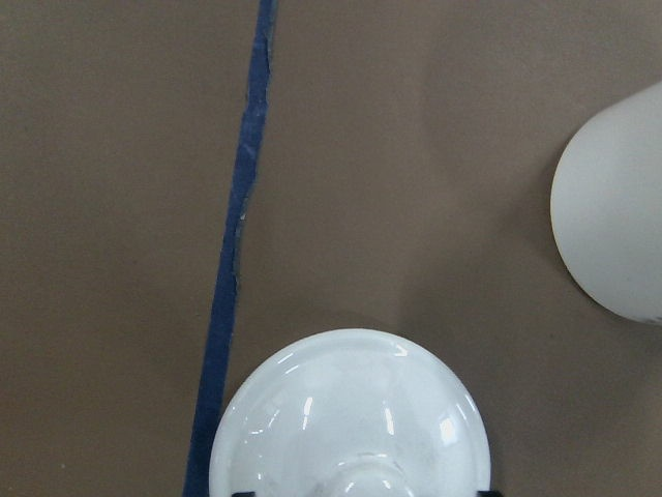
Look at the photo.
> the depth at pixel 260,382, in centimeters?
Depth: 18.3 cm.
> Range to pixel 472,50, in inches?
Maybe 8.2 in.
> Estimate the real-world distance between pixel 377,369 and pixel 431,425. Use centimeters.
2.9 cm
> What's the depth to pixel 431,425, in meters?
Looks like 0.181 m.
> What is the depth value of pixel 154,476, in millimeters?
About 188 mm.
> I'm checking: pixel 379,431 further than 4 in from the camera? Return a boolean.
true
